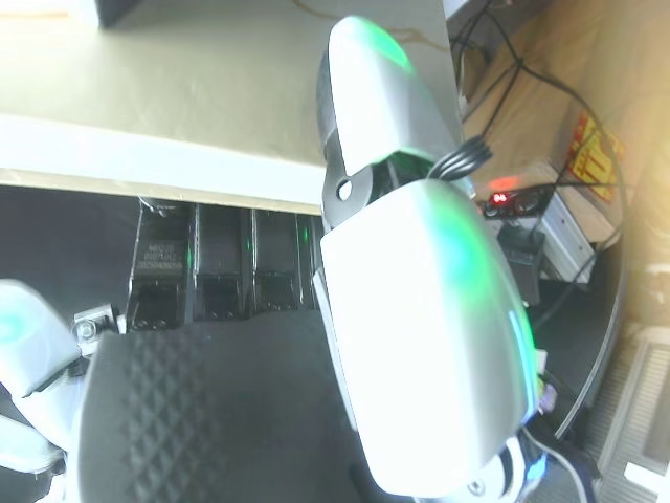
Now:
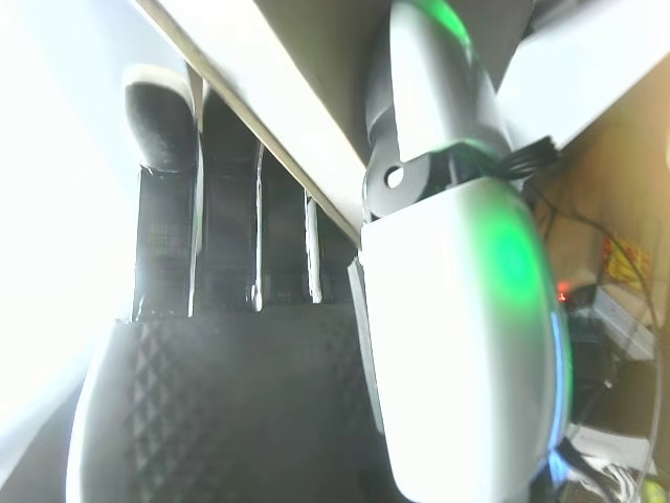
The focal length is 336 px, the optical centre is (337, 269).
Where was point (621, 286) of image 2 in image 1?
[582, 191]
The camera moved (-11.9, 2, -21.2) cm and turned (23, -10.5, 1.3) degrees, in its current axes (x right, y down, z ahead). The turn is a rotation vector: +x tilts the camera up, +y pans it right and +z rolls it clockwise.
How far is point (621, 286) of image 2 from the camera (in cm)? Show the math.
Match in image 1: (582, 191)
Lens distortion: too large to triangulate
Estimated depth ≈ 59.0 cm
